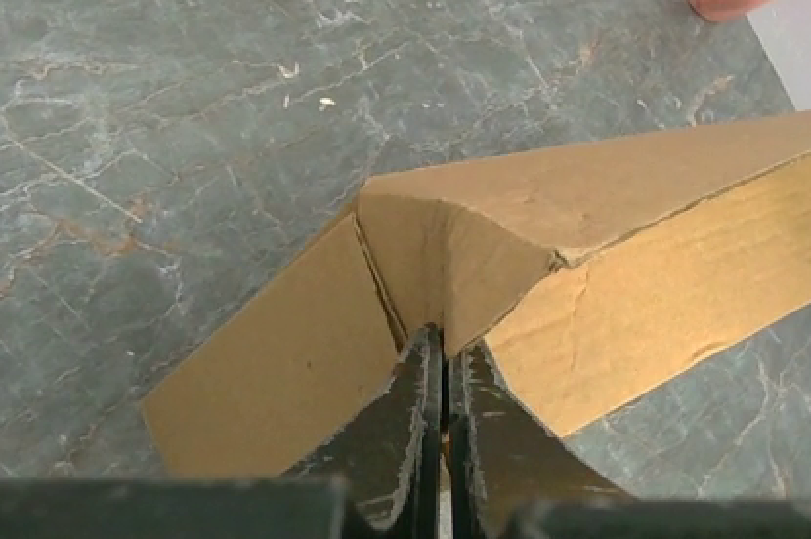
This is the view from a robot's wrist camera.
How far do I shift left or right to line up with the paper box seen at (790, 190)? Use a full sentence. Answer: The left/right displacement of the paper box seen at (790, 190) relative to the tool tip is 0.120 m right.
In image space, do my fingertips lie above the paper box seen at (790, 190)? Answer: No.
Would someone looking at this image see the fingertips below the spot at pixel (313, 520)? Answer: No.
